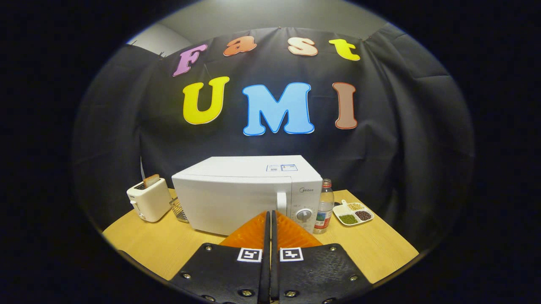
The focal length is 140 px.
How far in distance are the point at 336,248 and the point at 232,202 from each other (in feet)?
0.93

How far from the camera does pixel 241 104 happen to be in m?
0.65

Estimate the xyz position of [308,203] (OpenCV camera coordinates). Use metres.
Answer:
(0.080, 0.123, 0.302)

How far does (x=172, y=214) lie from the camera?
433 millimetres

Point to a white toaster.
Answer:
[148, 202]

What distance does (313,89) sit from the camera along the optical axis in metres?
0.60

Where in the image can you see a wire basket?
(179, 210)

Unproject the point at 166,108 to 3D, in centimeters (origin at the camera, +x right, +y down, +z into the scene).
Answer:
(-70.6, -36.9, 64.1)

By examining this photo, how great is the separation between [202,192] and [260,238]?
0.27m

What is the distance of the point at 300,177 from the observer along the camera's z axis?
303mm

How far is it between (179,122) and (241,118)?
15.81 inches

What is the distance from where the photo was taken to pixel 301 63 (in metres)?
0.58

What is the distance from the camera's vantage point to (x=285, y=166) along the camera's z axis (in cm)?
39.3

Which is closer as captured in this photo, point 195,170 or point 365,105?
point 195,170

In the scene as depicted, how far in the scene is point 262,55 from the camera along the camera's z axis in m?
0.58

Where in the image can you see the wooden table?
(169, 245)

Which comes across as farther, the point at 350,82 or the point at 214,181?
the point at 350,82

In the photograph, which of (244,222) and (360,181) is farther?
(360,181)

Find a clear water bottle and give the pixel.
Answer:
(324,206)

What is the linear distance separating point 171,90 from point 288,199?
101.3 cm

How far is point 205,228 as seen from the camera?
342mm

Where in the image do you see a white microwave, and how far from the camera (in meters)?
(237, 198), 0.297 meters
